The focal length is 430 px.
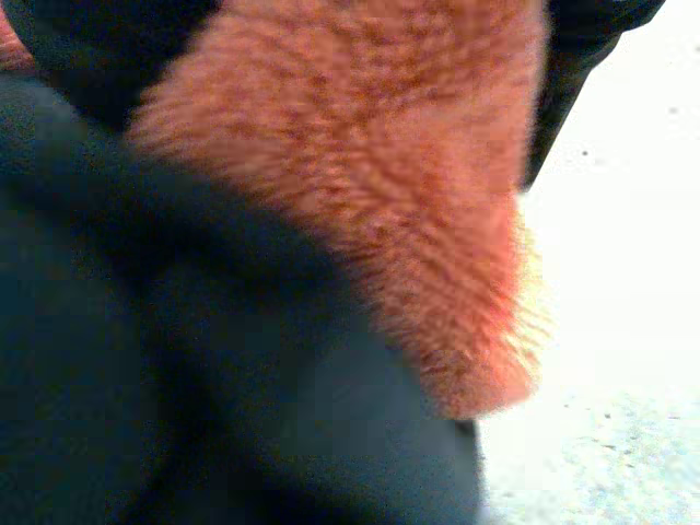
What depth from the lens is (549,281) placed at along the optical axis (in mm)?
523

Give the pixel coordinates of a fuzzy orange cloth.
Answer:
(361, 209)

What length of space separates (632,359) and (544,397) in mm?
114

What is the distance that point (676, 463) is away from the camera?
51.8 cm

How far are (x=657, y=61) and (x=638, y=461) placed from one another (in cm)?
47.8

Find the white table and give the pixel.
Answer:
(623,329)

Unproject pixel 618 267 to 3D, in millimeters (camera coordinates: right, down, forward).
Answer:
(327, 10, 513)

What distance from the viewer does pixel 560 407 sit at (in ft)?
1.736

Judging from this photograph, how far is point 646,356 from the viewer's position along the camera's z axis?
51.5cm

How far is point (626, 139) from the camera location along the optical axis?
19.89 inches

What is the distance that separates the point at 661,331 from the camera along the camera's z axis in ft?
1.680

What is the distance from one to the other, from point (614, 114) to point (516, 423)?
393 millimetres

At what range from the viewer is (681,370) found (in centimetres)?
51.2

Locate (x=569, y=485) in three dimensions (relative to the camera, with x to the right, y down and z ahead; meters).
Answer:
(0.278, 0.282, 0.533)

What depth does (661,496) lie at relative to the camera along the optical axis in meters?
0.521

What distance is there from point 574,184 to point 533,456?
341mm
